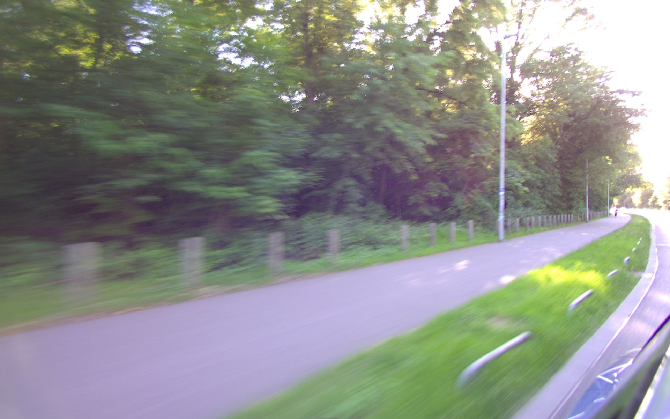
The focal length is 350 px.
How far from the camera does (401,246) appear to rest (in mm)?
10339

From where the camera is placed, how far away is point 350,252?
9.54 meters

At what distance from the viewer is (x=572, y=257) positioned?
9.43m

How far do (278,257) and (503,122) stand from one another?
15214 millimetres

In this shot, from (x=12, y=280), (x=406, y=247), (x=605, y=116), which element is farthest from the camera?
(x=605, y=116)

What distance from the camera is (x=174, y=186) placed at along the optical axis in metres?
7.18

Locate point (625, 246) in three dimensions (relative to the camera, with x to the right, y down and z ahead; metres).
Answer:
(9.88, 1.31, 11.61)

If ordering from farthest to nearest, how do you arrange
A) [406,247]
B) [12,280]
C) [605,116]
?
[605,116]
[406,247]
[12,280]

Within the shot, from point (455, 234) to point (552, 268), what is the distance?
21.6 ft

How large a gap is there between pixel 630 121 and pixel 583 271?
30.1 meters

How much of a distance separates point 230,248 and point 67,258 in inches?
115

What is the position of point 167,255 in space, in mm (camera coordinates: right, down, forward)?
(-3041, 903, 6472)

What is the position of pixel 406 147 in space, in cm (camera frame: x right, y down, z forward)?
(249, -185, 1139)

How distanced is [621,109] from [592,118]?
3.60m

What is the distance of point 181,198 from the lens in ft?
26.8

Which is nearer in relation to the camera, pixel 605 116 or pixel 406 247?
pixel 406 247

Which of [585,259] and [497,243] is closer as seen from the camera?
[585,259]

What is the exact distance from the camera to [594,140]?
32031mm

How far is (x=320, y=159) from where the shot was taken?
1221cm

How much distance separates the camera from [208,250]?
8545 mm

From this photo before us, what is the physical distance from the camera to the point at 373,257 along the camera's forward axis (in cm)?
926

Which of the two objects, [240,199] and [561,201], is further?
[561,201]

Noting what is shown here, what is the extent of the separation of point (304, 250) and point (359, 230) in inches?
95.1
